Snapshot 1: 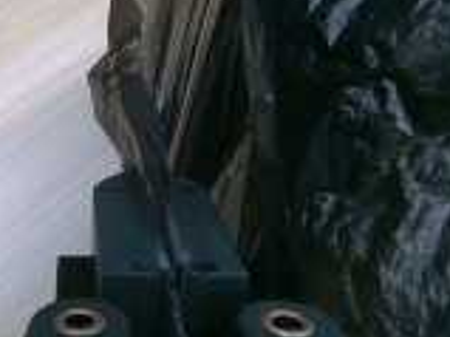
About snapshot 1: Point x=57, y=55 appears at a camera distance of thirty-four centimetres.
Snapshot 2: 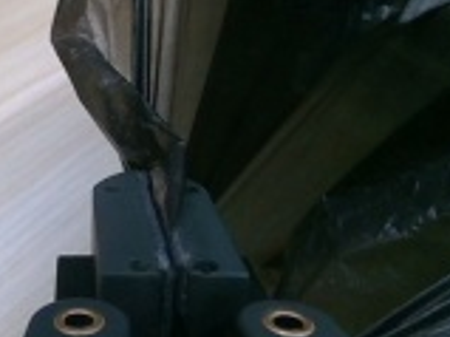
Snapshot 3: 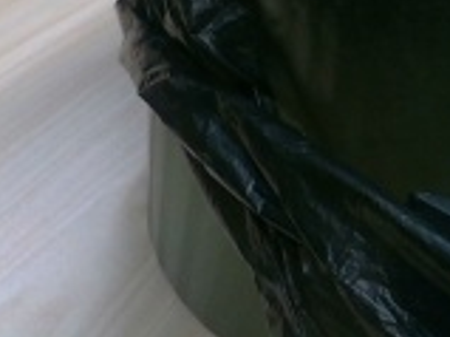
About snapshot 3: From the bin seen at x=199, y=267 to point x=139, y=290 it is three centimetres.
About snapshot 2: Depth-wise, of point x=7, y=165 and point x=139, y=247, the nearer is point x=139, y=247.
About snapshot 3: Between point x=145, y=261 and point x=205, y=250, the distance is five centimetres.
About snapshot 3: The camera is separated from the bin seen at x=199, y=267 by twenty-three centimetres.
